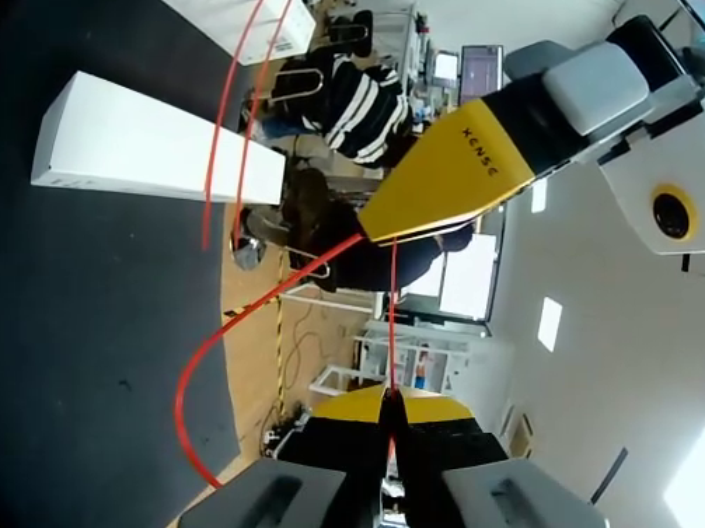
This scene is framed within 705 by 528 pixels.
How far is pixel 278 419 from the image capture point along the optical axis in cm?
220.1

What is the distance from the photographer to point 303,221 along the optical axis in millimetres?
1407

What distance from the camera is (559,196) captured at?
3155mm

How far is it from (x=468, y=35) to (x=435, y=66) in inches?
45.67

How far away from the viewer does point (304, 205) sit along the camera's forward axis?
1449 mm

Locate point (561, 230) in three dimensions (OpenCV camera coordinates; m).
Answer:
(2.626, -0.429, 3.050)

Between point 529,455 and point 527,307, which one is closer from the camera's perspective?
point 529,455

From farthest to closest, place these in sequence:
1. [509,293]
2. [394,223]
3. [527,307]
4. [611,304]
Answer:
[509,293] → [527,307] → [611,304] → [394,223]

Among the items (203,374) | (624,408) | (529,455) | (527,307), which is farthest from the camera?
(527,307)

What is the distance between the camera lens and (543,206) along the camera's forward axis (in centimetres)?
375.2

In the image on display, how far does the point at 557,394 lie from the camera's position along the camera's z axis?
2343mm

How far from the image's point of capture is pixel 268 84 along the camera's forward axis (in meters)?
1.288

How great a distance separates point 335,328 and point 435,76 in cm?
285.4

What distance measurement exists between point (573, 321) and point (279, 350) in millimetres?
2864

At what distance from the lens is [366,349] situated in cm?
441.2

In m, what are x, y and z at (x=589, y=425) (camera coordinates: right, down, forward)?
(1.914, 1.391, 1.591)

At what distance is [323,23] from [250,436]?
10.255 ft

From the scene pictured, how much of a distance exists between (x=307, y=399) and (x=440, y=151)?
310.0 centimetres

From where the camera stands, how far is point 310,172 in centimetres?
153.6

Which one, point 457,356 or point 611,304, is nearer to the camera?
point 611,304

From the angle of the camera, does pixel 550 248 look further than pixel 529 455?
Yes

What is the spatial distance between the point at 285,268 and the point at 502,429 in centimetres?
393.0

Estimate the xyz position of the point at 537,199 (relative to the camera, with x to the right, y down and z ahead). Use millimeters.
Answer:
(2934, -1046, 3982)
